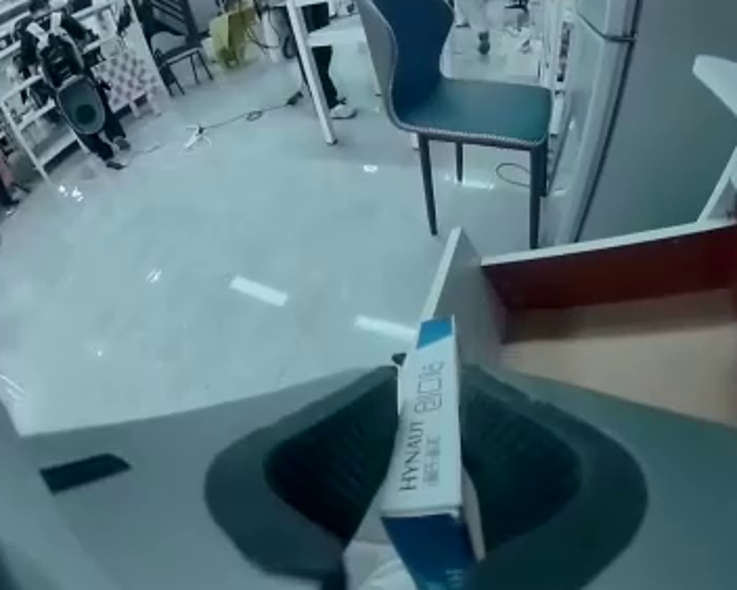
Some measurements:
- Find the real distance, not the image one, between the blue chair @ (449, 95) and point (447, 93). Report lengths in metres. Digits only.
= 0.013
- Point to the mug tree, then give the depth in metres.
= mug tree not visible
- Point (514, 86) is how far from the camera in metres? Digits only.
= 0.748
- What's the distance between point (208, 283) and point (193, 214) in metres? Digits only.
= 0.510
